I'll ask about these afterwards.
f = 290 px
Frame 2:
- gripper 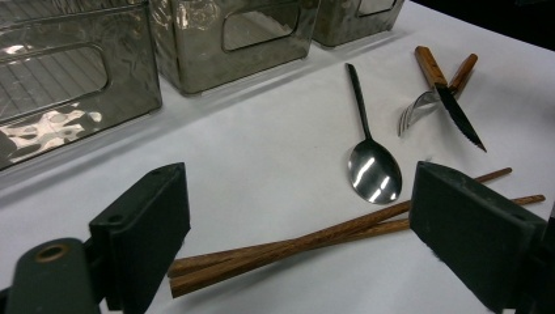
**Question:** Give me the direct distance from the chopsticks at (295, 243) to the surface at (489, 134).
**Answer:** approximately 8.7in

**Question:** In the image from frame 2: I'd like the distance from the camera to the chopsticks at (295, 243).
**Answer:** approximately 5.8in

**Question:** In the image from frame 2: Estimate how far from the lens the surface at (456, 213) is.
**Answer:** approximately 2.9in

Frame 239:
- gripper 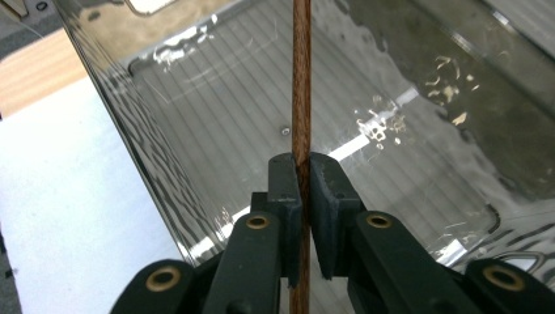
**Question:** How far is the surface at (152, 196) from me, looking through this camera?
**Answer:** approximately 4.5in

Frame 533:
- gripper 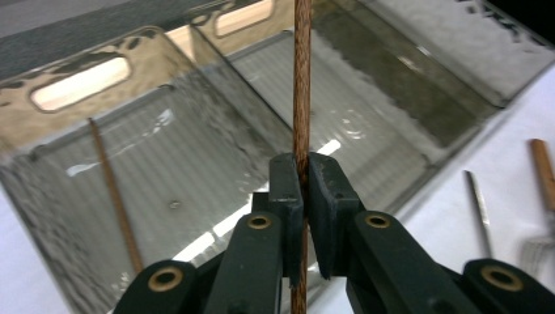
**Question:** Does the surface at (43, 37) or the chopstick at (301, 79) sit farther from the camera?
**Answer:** the surface at (43, 37)

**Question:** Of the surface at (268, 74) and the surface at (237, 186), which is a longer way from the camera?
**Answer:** the surface at (268, 74)

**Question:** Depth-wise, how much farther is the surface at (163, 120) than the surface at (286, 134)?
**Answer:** approximately 2.7in

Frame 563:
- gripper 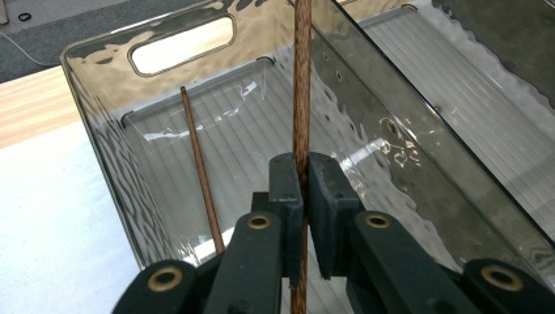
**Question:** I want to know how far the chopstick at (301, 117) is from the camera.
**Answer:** approximately 3.5in

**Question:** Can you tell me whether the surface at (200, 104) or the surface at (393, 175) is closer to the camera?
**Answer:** the surface at (393, 175)

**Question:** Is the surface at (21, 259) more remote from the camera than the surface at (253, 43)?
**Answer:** no

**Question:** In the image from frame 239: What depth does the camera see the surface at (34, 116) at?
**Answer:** approximately 9.1in

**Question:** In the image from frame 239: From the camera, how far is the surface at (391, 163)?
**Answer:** approximately 7.4in

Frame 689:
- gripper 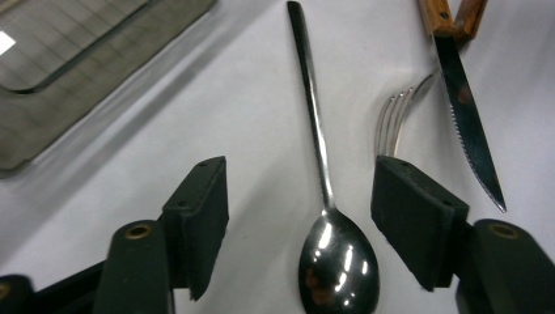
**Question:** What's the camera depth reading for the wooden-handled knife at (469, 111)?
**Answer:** approximately 5.7in

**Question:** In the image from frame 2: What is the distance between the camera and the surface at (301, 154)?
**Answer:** approximately 8.0in

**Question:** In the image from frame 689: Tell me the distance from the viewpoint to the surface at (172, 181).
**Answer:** approximately 5.4in

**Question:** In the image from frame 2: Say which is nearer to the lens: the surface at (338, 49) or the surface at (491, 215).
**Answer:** the surface at (491, 215)

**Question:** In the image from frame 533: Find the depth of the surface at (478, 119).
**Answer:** approximately 11.2in

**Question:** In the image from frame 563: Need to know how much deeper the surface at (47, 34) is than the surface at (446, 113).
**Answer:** approximately 34.9in

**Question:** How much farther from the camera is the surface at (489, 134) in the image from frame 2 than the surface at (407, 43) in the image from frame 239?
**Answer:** 3.8in

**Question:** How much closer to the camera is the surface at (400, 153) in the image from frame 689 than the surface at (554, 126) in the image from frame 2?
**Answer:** 4.9in

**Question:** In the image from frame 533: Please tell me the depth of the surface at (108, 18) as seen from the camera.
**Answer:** approximately 14.4in

